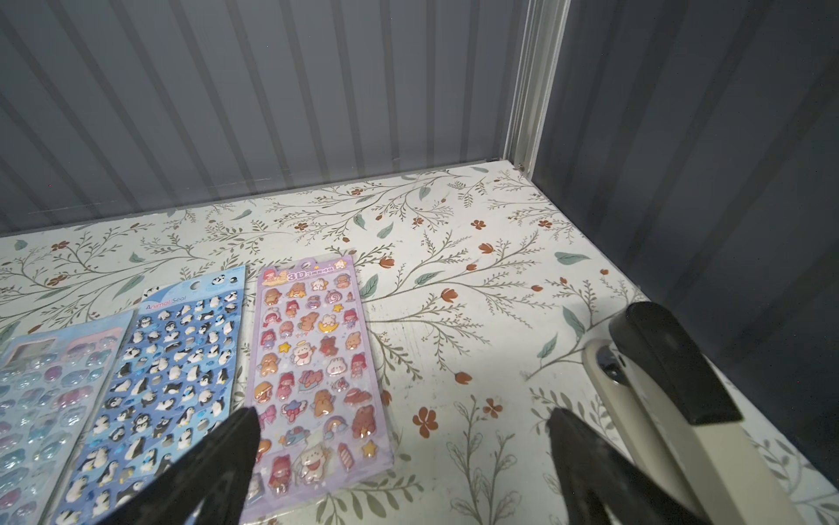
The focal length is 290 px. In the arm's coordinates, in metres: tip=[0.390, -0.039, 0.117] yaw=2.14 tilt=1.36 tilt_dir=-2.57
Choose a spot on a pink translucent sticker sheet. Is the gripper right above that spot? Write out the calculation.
Pink translucent sticker sheet: pixel (313, 385)
Spot straight below the gripper: (415, 517)
Error right in the picture ~ -0.073 m
Error up in the picture ~ 0.070 m
Picture right, in the arm's axes = (cos(yaw), sin(yaw)) = (cos(2.14), sin(2.14)) = (-0.539, 0.842)
Picture up, in the arm's axes = (-sin(yaw), cos(yaw)) = (-0.842, -0.539)
Move = error right * picture right + error up * picture up = -0.073 * (-0.539, 0.842) + 0.070 * (-0.842, -0.539) = (-0.020, -0.099) m
Goal = tip + move = (0.390, -0.039) + (-0.020, -0.099) = (0.370, -0.138) m
Distance to move = sqrt((-0.020)**2 + (-0.099)**2) = 0.101 m
Lined up (within 0.02 m)? 0.101 >= 0.02, so no
